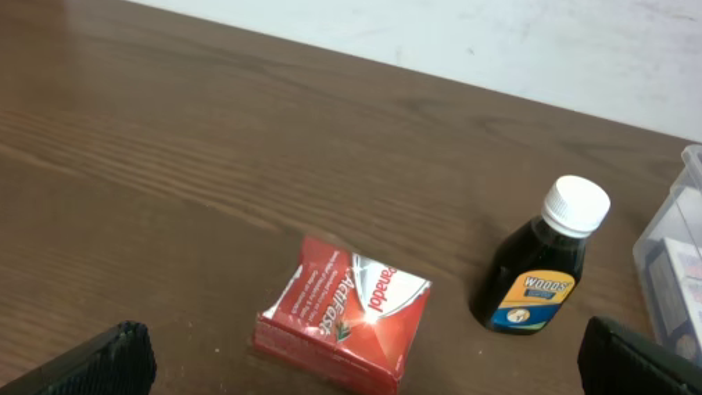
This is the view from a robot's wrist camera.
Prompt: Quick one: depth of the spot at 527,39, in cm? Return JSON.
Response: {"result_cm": 54.6}

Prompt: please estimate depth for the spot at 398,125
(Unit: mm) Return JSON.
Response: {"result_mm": 485}

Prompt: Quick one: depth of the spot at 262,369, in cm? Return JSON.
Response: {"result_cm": 25.6}

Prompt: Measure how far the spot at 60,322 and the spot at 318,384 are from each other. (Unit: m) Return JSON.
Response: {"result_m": 0.151}

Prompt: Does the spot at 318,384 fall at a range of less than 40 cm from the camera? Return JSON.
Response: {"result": true}

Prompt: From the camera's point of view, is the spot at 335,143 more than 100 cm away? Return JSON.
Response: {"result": false}

